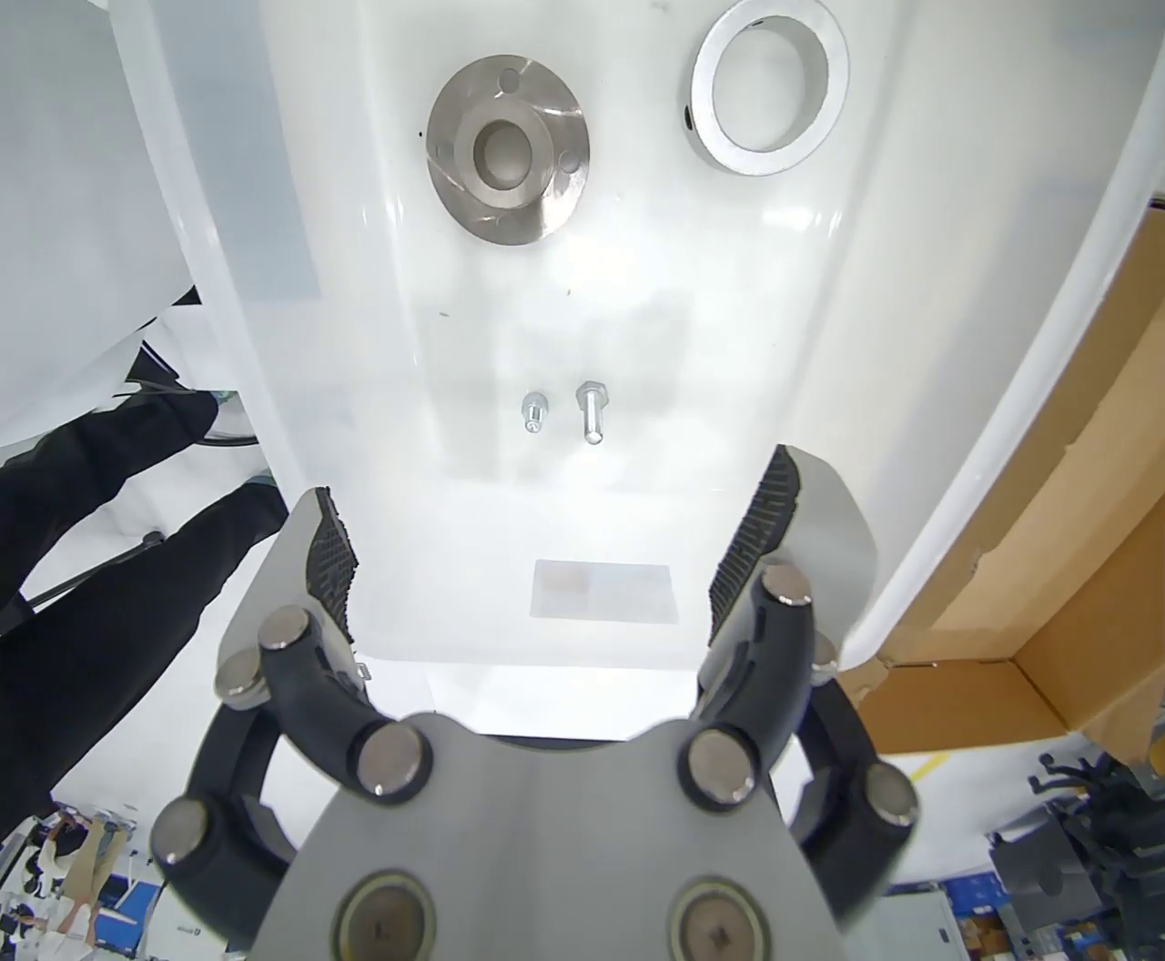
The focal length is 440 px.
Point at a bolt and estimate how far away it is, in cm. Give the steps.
Position in the image: (592, 395)
Edge pixels: (592, 381), (592, 444)
Span in pixels = 444 - 381 = 63 px
True span: about 2.9 cm
Distance from the camera = focal length * true span / span in pixels = 440 * 2.9 / 63 = 20.3 cm
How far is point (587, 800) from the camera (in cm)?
5.4
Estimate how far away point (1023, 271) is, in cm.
15.3
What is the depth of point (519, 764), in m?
0.057
